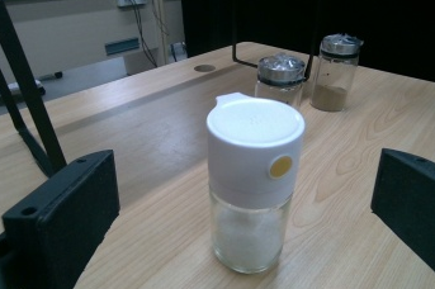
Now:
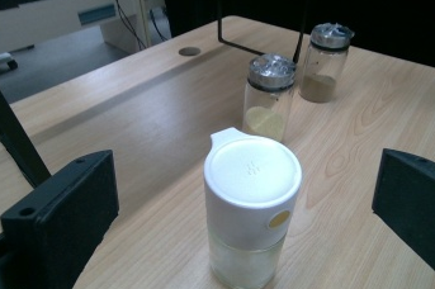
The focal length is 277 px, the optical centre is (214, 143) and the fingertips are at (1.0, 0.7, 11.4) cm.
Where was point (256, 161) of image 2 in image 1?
[259, 115]
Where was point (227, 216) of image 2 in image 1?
[226, 158]
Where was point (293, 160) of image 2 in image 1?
[295, 117]
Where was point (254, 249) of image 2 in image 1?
[254, 205]
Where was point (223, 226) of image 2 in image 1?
[223, 176]
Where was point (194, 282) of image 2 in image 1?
[195, 263]
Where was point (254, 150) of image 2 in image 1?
[257, 108]
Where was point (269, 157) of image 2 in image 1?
[272, 113]
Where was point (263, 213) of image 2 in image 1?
[262, 154]
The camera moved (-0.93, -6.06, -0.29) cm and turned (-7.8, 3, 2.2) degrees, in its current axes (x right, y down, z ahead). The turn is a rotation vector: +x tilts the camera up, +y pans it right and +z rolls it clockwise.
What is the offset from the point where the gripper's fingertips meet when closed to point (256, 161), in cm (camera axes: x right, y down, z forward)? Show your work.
In image 1: (259, 115)
Lens distortion: small
Corrected for the turn = (259, 115) rotated by (7.8, -3, -2.2) degrees = (243, 75)
Parallax in y = 75 - 161 = -86 px
Pixels from centre = 75 - 143 = -68 px
Depth = (focal length * move down - pixels from centre * move ahead) / parallax = (277 * (-6.06) - (-68) * (-0.29)) / (-86) = (-1678.62 - 19.72) / (-86) = -1698.34 / (-86) = 19.7 cm
Right of the camera = (x - centre x) * depth / focal length = (256 - 214) * 19.7 / 277 = 3.0 cm
Down from the camera = (y - centre y) * depth / focal length = (161 - 143) * 19.7 / 277 = 1.3 cm
Offset = (right, down, depth) - fingertips = (3.0, 1.3, 19.7) - (1.0, 0.7, 11.4) = (2.0, 0.6, 8.3) cm
If I closed now, would that point be between the fingertips? no
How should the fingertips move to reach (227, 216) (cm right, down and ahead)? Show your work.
In image 1: (226, 158)
Lens distortion: small
Corrected for the turn = (226, 158) rotated by (7.8, -3, -2.2) degrees = (211, 120)
Parallax in y = 120 - 216 = -96 px
Pixels from centre = 120 - 143 = -23 px
Depth = (focal length * move down - pixels from centre * move ahead) / parallax = (277 * (-6.06) - (-23) * (-0.29)) / (-96) = (-1678.62 - 6.67) / (-96) = -1685.29 / (-96) = 17.6 cm
Right of the camera = (x - centre x) * depth / focal length = (227 - 214) * 17.6 / 277 = 0.8 cm
Down from the camera = (y - centre y) * depth / focal length = (216 - 143) * 17.6 / 277 = 4.6 cm
Offset = (right, down, depth) - fingertips = (0.8, 4.6, 17.6) - (1.0, 0.7, 11.4) = (-0.2, 3.9, 6.2) cm
If I closed now, would that point be between the fingertips? no
